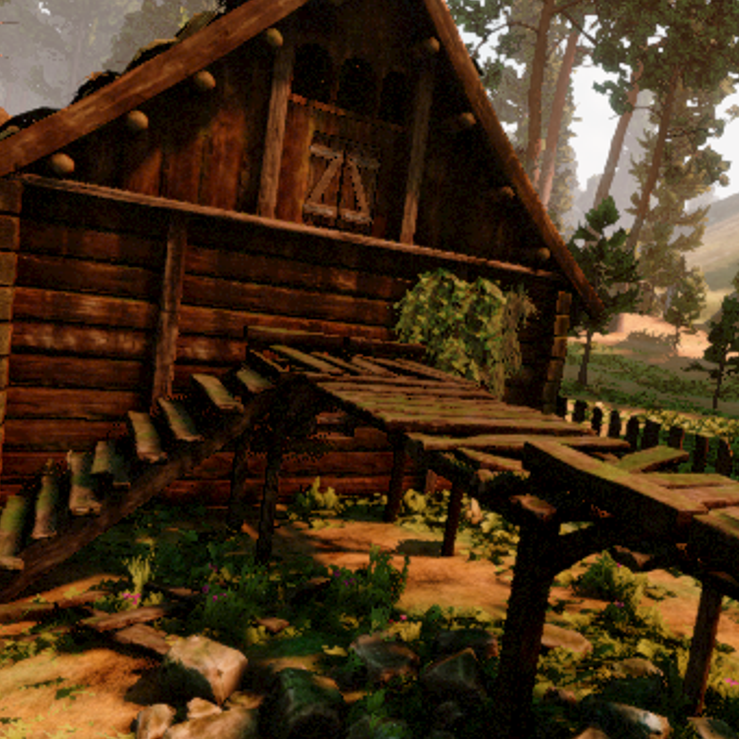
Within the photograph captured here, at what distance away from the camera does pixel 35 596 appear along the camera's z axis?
652cm

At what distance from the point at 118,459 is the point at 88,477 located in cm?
33

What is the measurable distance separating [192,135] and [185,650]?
6.41m

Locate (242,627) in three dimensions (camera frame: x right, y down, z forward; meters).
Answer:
(-0.92, 1.93, 5.37)

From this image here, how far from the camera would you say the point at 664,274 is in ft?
143

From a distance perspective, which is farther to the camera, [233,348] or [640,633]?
[233,348]

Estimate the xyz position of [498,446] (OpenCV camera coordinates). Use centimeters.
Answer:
(89, 52, 463)

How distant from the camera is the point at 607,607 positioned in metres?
6.05

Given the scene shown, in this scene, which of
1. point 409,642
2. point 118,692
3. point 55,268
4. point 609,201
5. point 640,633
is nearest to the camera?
point 118,692

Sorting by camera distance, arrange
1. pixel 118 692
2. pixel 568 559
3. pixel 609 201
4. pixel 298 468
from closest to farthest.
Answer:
pixel 568 559 → pixel 118 692 → pixel 298 468 → pixel 609 201

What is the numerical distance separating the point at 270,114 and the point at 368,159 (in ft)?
4.91

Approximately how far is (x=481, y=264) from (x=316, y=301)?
260 centimetres

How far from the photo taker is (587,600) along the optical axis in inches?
259

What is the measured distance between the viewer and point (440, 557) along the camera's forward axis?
25.8 feet

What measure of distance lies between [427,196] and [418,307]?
1.68 meters

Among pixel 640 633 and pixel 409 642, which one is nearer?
pixel 409 642

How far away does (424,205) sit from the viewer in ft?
33.8

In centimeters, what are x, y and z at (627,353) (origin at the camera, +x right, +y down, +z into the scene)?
(1273, -81, 3283)

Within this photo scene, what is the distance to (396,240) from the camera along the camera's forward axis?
10.1 meters

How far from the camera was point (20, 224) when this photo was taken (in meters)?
7.96

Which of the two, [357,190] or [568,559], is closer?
[568,559]

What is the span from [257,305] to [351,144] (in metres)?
2.64

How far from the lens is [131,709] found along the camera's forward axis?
14.3 ft
